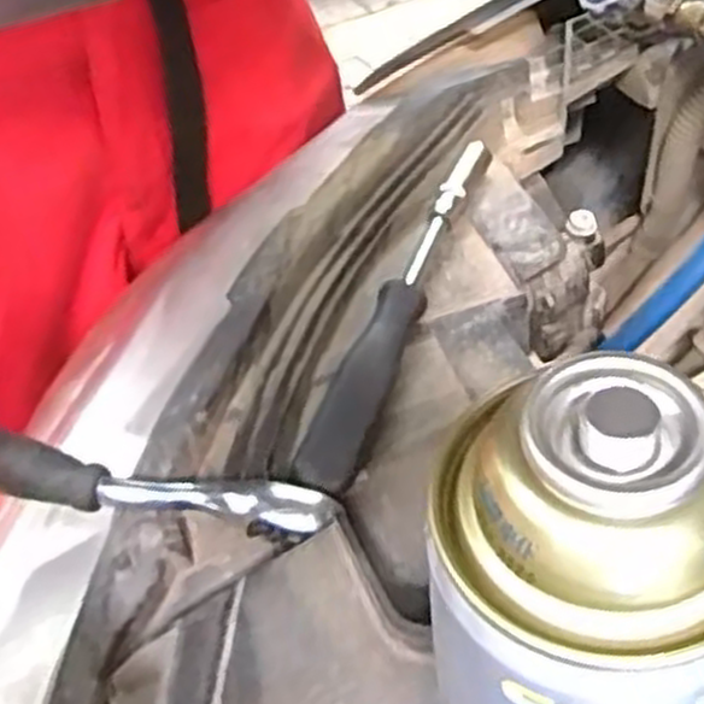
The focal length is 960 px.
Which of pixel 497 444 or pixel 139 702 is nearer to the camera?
pixel 497 444

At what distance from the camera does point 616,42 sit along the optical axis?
0.497 metres

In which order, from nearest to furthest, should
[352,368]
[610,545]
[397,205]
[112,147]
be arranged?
[610,545], [352,368], [397,205], [112,147]

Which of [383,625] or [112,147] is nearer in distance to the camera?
[383,625]

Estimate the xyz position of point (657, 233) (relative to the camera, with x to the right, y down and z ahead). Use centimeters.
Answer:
(17.7, -6.9, 53.9)

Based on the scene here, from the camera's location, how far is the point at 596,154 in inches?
26.31

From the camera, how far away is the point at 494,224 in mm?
433

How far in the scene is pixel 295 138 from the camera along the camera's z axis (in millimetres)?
600

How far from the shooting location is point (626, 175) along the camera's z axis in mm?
649

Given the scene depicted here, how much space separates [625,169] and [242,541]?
1.380 feet

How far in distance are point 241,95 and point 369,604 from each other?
0.329 meters

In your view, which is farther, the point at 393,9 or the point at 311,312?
the point at 393,9

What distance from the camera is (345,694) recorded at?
0.293 metres

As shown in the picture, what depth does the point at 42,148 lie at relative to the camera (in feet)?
1.585

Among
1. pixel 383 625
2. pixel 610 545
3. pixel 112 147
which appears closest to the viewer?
pixel 610 545

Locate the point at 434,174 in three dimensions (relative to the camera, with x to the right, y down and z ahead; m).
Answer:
(0.039, -0.083, 0.442)

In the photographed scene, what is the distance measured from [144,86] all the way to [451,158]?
0.164m

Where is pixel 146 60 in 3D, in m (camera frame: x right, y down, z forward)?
(-0.101, -0.146, 0.490)

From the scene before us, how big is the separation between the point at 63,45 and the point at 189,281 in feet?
0.428

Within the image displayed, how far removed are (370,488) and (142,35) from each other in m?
0.259

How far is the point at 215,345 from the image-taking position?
1.264ft

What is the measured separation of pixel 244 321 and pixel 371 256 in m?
0.067

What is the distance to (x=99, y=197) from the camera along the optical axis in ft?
1.700
